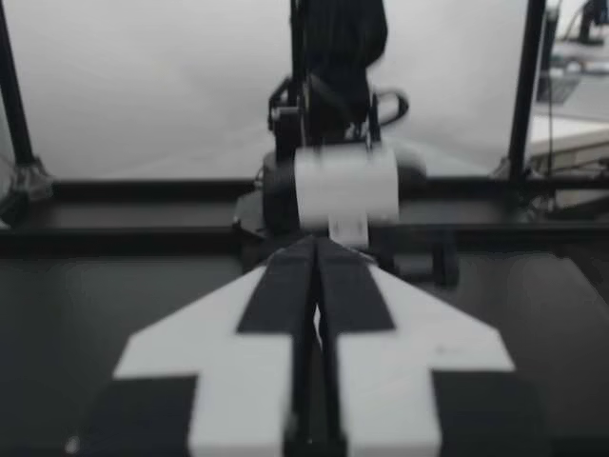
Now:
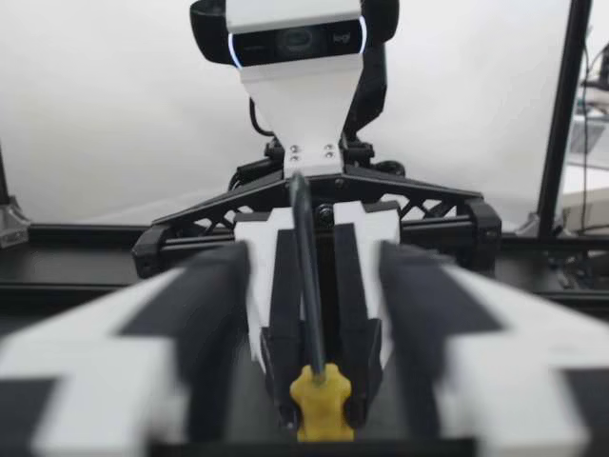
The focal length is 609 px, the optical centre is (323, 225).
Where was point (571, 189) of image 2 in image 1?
[542, 137]
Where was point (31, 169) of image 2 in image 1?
[52, 131]
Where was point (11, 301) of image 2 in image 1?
[47, 244]
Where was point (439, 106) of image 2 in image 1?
[418, 62]
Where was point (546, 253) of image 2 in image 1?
[517, 193]
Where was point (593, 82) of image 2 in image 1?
[574, 37]
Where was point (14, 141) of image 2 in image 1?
[35, 105]
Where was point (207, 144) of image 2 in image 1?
[210, 103]
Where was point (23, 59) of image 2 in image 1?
[40, 29]
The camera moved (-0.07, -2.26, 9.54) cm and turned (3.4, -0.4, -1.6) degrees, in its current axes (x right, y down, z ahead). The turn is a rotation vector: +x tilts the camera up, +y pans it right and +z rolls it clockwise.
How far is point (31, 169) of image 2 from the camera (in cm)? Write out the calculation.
Same point in image 1: (52, 131)
Lens distortion: small
Without the rotation = (52, 131) rotated by (-3.4, 0.4, 1.6) degrees = (61, 161)
Shift in x = 61 − 31 = 30 px
Pixels from centre = 61 − 323 = -262 px
Depth = (focal length × move right − pixels from centre × move ahead) ÷ shift = (609 × (-0.07) − (-262) × 9.54) ÷ 30 = (-42.63 − (-2499.48)) ÷ 30 = 2456.85 ÷ 30 = 81.9 cm
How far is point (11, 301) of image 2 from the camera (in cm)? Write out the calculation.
Same point in image 1: (47, 244)
Lens distortion: small
Without the rotation = (47, 244) rotated by (-3.4, 0.4, 1.6) degrees = (50, 272)
Shift in x = 50 − 11 = 39 px
Pixels from centre = 50 − 323 = -273 px
Depth = (focal length × move right − pixels from centre × move ahead) ÷ shift = (609 × (-0.07) − (-273) × 9.54) ÷ 39 = (-42.63 − (-2604.42)) ÷ 39 = 2561.79 ÷ 39 = 65.7 cm
